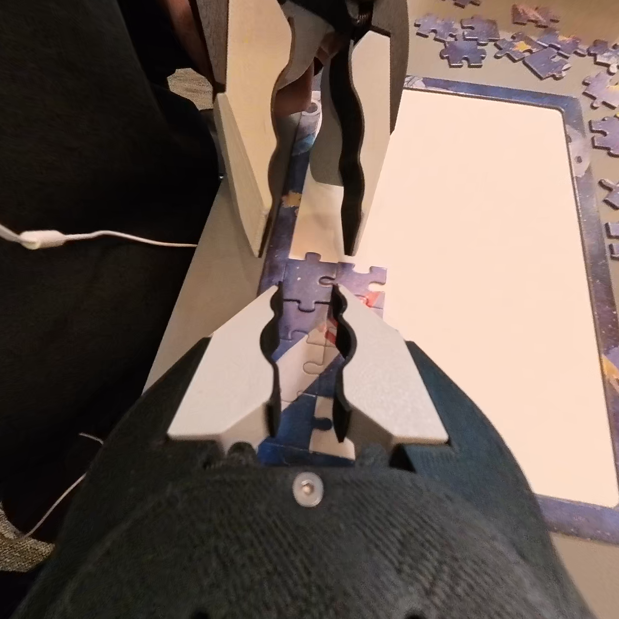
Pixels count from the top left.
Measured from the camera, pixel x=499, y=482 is 5.5 cm away.
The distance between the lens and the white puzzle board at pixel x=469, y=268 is 16.6 cm.
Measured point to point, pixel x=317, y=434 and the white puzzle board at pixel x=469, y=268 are 13.8 cm apart.
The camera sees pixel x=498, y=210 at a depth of 17.8 cm.
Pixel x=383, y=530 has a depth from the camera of 4.5 cm.
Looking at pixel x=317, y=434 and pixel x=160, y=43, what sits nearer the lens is pixel x=317, y=434.
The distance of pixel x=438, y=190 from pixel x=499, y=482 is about 18.3 cm.
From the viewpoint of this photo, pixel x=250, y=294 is 16.0 cm away.
